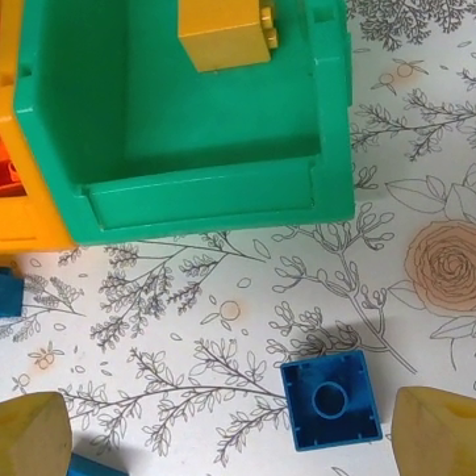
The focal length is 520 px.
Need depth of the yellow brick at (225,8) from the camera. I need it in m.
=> 0.232 meters.
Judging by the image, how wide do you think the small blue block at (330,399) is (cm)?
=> 3.2 centimeters.
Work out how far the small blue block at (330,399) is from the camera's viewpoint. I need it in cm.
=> 19.3 centimeters.
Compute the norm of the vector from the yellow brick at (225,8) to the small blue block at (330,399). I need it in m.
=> 0.173 meters.
